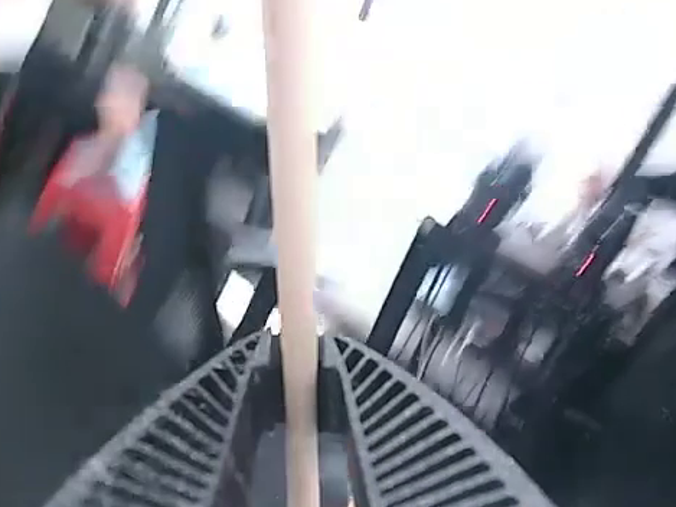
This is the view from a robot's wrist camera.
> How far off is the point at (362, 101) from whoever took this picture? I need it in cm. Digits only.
242.5
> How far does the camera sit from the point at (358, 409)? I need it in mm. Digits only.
105
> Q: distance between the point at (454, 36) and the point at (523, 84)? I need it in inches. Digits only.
14.8
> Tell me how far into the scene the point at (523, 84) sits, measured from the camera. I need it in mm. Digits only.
2176
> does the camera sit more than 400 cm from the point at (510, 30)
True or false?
false
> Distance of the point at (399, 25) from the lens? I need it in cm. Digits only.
242.9
